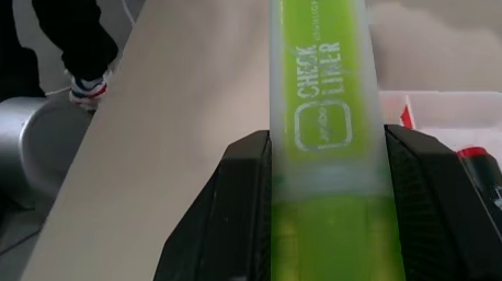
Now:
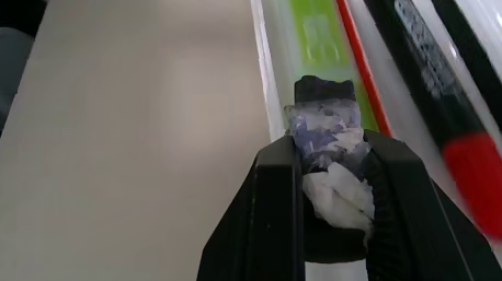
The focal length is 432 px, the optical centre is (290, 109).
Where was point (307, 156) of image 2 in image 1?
on the gripper
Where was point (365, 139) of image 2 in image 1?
on the gripper
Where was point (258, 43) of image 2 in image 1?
hidden
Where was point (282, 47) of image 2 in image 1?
hidden
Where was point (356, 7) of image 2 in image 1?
hidden
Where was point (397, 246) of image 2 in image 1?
on the gripper
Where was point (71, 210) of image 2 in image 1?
out of view
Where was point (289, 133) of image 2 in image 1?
on the gripper
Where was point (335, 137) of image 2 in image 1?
out of view
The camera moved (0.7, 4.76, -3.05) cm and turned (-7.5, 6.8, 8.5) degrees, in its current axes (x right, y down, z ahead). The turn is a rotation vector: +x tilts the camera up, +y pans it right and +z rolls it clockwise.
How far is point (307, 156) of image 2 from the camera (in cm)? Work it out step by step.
Same point in image 1: it moves with the camera, so can't triangulate
Depth ≈ 8.4 cm
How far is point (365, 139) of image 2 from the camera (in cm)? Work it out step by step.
Same point in image 1: it moves with the camera, so can't triangulate
Depth ≈ 8.7 cm
